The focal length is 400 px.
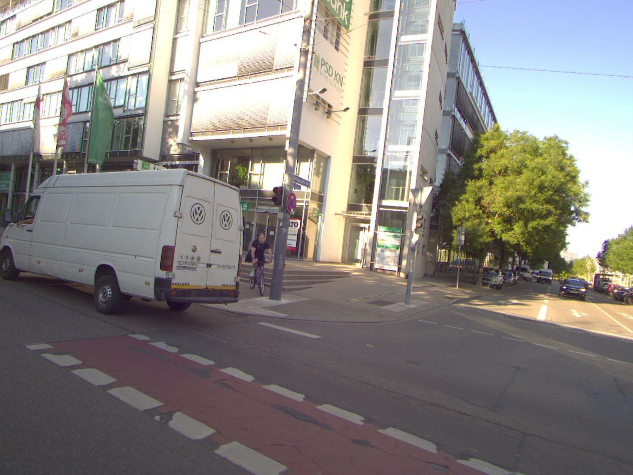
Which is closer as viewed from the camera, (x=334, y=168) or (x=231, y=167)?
(x=334, y=168)

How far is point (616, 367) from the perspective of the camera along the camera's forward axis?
8.35 metres

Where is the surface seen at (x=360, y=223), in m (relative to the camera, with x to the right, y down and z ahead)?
(3.23, -0.98, 29.68)

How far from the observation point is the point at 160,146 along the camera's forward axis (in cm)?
3050

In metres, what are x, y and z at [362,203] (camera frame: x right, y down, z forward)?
(3.14, -2.19, 27.40)

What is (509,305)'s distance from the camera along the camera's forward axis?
20215 millimetres

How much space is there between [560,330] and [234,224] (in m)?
11.8

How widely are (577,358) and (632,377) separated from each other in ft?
3.64

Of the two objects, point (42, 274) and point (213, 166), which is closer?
point (42, 274)

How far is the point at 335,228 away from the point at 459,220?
26.2ft

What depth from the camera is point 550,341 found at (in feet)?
34.6

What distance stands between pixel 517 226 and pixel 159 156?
2580cm

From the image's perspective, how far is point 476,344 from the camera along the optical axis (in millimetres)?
8832

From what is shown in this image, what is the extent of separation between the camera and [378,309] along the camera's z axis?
12194 mm

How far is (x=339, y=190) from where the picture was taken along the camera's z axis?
1029 inches

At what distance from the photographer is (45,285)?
29.5 ft

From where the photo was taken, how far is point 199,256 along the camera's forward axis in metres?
6.23

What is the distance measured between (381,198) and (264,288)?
1558 cm

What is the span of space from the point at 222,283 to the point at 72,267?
10.3 ft

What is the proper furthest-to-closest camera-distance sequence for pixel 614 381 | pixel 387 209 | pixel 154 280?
pixel 387 209
pixel 614 381
pixel 154 280

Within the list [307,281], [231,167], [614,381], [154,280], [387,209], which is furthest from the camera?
[231,167]

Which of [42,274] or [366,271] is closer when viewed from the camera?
[42,274]

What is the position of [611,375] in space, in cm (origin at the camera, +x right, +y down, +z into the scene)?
(541, 245, 760)
